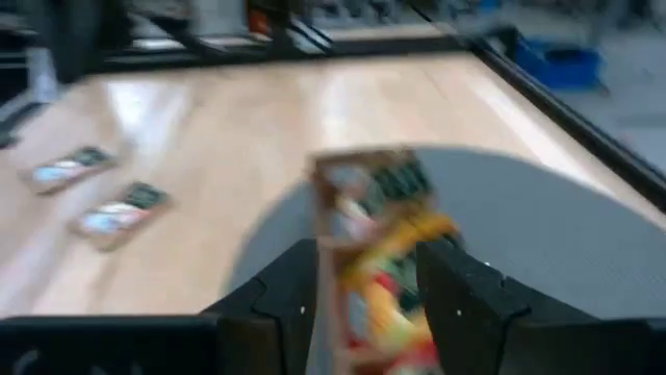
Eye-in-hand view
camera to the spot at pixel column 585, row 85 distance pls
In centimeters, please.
214.7
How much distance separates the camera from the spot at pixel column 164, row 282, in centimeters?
26.8
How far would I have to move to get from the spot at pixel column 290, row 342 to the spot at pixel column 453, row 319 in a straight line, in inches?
1.5
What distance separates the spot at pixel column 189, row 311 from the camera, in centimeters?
24.8
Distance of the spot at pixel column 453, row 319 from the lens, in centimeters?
8.0
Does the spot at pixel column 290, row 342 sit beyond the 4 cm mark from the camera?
yes
